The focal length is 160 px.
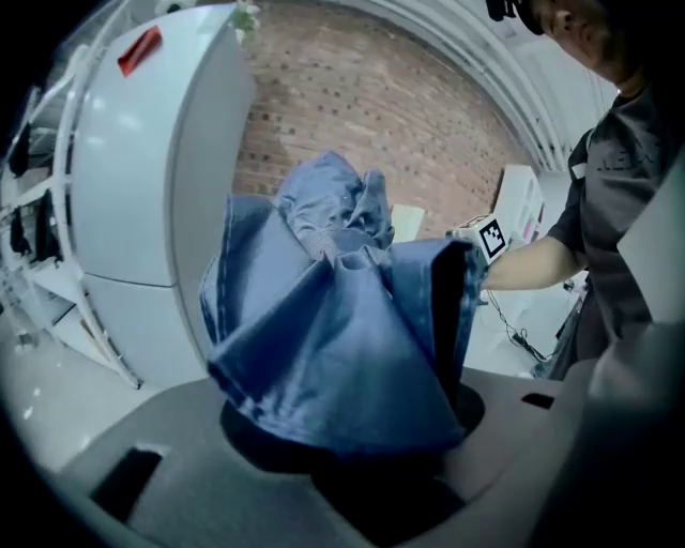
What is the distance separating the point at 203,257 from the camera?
0.517m

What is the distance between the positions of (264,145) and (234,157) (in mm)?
184

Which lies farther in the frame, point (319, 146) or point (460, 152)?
point (460, 152)

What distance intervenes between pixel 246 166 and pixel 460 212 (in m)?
1.622

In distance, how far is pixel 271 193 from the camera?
0.806 m

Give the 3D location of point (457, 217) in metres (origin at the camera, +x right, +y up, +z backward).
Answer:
(0.969, 0.497, -1.211)

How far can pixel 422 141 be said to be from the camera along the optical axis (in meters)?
0.866

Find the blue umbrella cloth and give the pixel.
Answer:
(343,320)

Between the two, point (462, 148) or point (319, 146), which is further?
point (462, 148)

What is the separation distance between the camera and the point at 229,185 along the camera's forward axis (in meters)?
0.637

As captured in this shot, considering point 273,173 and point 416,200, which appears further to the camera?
point 416,200

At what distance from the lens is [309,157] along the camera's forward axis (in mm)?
777

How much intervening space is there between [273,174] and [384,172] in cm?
67.2

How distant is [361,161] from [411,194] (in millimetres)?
423

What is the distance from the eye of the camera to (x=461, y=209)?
46.66 inches

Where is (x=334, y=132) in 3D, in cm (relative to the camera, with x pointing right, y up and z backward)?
(-6.9, 80.9, -74.2)

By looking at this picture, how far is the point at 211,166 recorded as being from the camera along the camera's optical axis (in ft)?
1.374

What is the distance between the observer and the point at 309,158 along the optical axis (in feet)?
2.562
